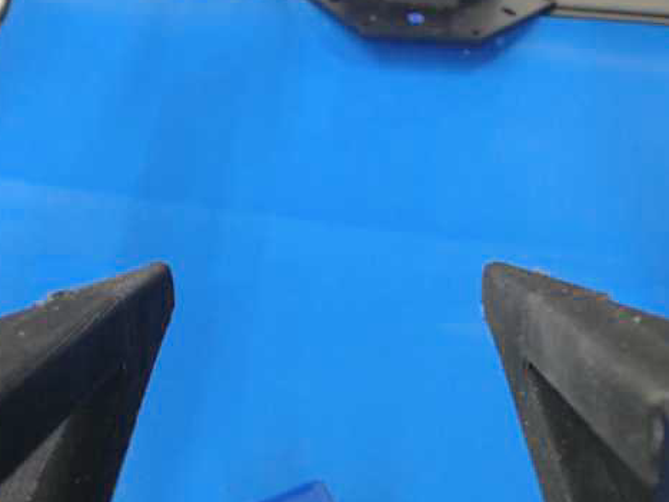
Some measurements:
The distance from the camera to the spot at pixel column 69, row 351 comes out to 113 millimeters.
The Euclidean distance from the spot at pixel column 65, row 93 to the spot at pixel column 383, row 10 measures 236 millimeters.
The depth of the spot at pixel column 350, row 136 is 609 millimeters.
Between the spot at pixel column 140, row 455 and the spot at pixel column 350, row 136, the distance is 259 millimeters.
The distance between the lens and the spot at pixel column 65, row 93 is 620 millimeters.
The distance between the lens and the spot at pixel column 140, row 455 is 447 millimeters.
